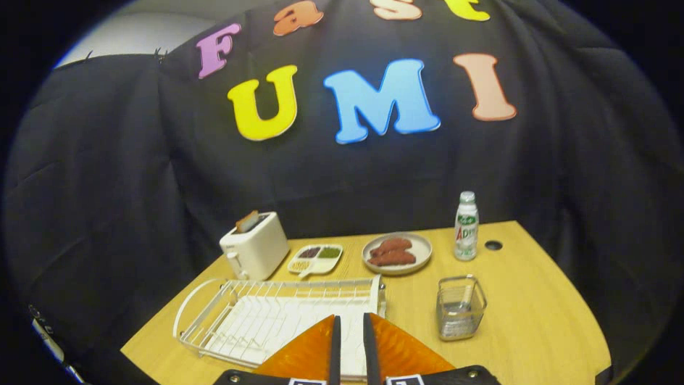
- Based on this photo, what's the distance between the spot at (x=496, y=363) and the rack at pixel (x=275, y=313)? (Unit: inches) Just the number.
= 18.2
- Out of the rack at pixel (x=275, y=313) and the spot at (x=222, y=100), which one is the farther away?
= spot at (x=222, y=100)
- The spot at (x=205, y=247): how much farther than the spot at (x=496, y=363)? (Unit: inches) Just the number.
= 31.3
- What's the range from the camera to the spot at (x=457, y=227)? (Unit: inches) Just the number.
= 20.5
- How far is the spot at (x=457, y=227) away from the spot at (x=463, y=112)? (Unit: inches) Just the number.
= 17.3
